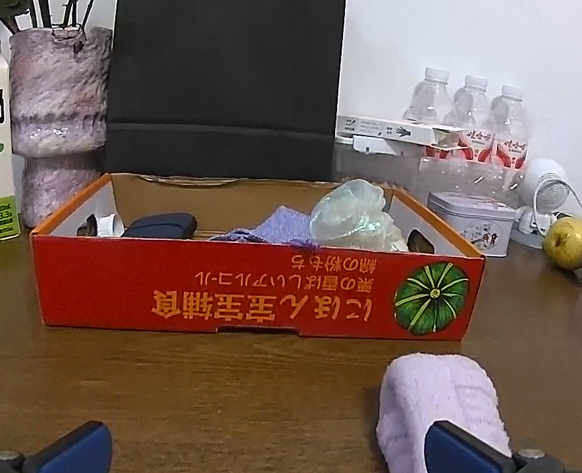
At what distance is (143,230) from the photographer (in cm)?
44.0

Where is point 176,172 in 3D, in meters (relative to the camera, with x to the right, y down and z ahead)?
(-0.124, -0.072, 0.525)

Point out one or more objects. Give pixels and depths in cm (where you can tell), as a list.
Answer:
- purple cloth [271,226]
- red cardboard box [259,297]: 32.7 cm
- black paper bag [228,69]: 50.5 cm
- dark case [160,226]
- clear crumpled bag [353,217]
- folded lilac towel [442,411]

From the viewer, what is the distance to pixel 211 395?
26.9 centimetres

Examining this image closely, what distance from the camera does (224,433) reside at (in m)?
0.238

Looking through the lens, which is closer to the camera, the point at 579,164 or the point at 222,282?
the point at 222,282

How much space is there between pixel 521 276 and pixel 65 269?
476mm

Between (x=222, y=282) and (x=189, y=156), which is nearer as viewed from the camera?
(x=222, y=282)

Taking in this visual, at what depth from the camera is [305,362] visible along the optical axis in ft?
1.023

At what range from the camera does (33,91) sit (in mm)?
464

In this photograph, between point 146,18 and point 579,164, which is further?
point 579,164

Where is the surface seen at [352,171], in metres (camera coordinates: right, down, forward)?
(0.072, -0.076, 0.569)

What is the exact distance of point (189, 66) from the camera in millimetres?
500

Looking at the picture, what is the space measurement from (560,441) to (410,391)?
0.394ft

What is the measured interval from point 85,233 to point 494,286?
403 millimetres

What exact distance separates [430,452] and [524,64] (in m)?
0.689

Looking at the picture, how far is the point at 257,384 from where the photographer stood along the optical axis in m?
0.285

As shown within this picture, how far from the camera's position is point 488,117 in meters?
0.643
